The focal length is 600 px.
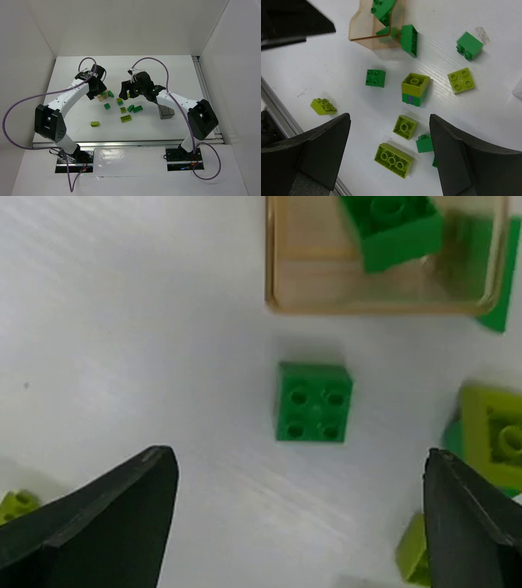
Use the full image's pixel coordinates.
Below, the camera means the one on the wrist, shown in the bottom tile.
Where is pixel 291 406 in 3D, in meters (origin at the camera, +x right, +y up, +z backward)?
(0.014, -0.006, -0.259)

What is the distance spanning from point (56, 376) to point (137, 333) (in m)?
0.041

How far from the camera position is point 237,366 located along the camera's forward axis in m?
0.272

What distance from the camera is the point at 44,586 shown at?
3.36 inches

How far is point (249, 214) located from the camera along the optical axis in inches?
9.75

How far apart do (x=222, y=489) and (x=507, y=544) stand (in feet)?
0.731

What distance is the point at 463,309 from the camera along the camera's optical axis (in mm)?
205

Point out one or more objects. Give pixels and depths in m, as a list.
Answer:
- tan container [281, 254]: 0.254 m
- green square brick [315, 400]: 0.260 m

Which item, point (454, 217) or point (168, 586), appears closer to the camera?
point (454, 217)

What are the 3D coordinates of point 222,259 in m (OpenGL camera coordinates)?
(-0.016, 0.056, -0.254)

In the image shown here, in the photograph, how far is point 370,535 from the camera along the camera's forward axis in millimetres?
311

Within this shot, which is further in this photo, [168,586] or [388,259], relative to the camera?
[168,586]

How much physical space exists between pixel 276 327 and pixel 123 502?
162mm

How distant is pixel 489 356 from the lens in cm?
27.7

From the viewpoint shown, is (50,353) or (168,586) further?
(168,586)

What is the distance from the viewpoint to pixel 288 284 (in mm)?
259

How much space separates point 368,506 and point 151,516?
0.192m

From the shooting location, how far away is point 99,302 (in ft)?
0.849
